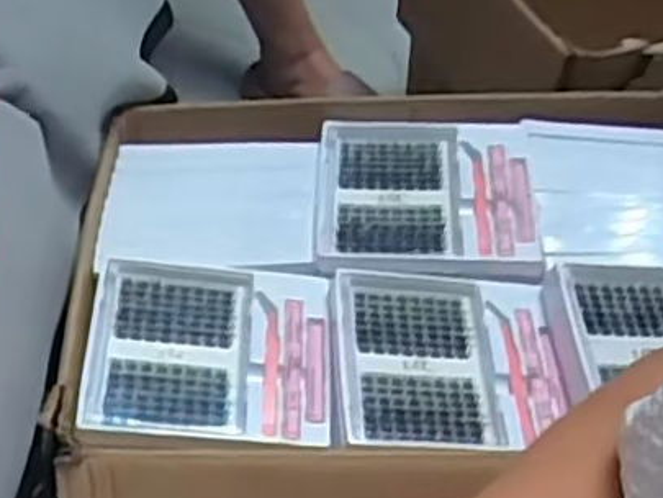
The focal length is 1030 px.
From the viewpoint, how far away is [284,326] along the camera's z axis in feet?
2.543

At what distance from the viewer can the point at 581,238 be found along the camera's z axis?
2.700ft

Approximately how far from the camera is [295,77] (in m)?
1.337

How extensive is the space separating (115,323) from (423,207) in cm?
26.6

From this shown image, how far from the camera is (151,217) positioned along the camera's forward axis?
2.736 feet

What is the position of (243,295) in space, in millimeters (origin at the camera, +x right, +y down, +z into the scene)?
(-68, 36, 791)

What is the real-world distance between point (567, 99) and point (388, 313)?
0.891 feet

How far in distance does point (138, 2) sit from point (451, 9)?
0.366 metres

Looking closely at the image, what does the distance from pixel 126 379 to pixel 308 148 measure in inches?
10.62

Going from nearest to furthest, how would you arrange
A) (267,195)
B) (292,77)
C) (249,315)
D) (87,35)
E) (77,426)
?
(77,426) < (249,315) < (267,195) < (87,35) < (292,77)

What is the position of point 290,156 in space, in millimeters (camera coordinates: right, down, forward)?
(-35, -79, 884)

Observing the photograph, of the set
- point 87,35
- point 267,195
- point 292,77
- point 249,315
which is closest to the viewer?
point 249,315

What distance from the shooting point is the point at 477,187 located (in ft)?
2.741

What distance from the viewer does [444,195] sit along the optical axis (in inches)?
33.25

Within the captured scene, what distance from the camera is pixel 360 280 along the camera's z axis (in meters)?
0.783

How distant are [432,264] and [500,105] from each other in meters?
0.186

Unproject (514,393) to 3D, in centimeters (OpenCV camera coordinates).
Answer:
(13.3, 10.5, 73.7)

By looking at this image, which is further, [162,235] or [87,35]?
[87,35]

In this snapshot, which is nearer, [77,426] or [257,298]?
[77,426]

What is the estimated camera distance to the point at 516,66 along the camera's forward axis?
128.0 cm

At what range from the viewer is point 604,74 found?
913 mm

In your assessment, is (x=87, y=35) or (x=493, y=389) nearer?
(x=493, y=389)

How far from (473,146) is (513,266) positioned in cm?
12.6
